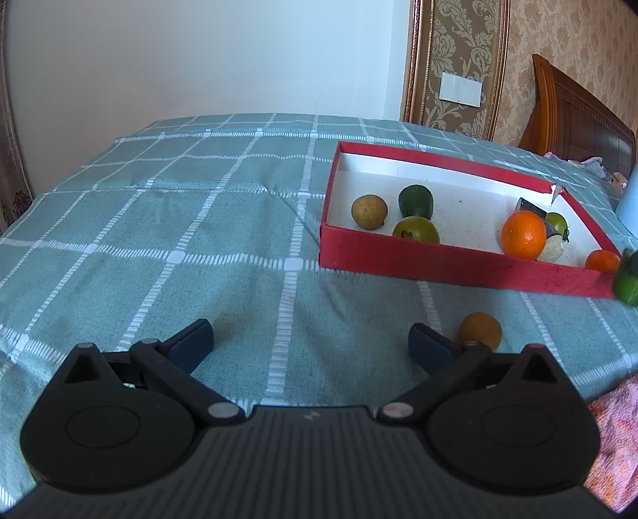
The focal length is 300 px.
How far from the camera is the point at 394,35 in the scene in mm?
672

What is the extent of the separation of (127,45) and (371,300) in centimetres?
87.7

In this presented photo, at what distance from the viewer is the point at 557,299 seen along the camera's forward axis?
0.589ft

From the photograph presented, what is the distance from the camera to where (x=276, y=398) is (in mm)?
126

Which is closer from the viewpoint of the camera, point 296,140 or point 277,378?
point 277,378

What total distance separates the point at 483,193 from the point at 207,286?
323mm

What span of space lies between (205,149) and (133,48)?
21.57 inches

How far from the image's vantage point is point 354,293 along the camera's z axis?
184 mm

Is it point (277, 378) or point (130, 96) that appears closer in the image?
point (277, 378)

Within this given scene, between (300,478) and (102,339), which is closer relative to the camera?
(300,478)

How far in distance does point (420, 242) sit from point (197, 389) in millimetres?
148

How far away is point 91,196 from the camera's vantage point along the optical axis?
0.910 feet

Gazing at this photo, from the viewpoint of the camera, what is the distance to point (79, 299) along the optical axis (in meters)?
0.160

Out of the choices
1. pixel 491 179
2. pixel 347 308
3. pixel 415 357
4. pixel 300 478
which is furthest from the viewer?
pixel 491 179

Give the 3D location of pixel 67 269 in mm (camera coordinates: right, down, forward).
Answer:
(-198, 14, 182)

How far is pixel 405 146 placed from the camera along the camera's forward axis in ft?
1.442

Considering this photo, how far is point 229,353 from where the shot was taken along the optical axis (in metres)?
0.145

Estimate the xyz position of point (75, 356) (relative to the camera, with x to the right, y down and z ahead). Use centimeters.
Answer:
(-7.7, 3.4, 7.1)

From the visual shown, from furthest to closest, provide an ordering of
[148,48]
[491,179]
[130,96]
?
1. [130,96]
2. [148,48]
3. [491,179]

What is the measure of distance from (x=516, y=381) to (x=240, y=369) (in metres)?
0.121

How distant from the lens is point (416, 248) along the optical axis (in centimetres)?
17.5

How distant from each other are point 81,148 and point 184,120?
0.440 m

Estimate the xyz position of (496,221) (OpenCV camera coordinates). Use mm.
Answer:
(194, -32, 266)
